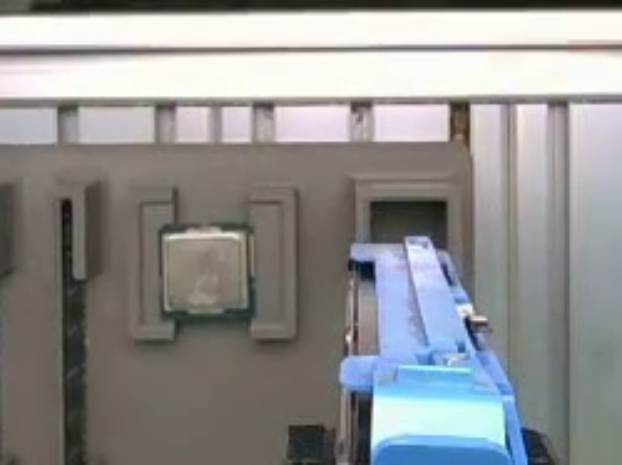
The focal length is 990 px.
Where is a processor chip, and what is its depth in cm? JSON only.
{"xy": [205, 262], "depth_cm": 37.9}
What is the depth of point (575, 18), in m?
0.40
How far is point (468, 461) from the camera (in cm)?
12.3
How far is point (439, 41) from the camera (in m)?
0.40
